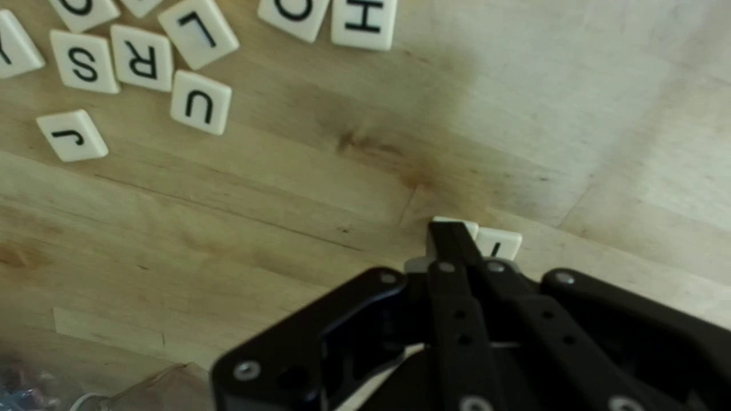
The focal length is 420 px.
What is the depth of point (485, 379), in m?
0.074
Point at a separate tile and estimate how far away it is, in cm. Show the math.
Location: (201, 96)
Edges: (171, 95), (228, 109)
Size in the image = sqrt((228 - 171)**2 + (109 - 95)**2) = 59 px
Physical size ~ 1.9 cm
Depth = focal length * physical size / size in the image = 420 * 1.9 / 59 = 13.5 cm
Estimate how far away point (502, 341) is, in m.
0.102
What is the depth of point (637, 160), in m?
0.151
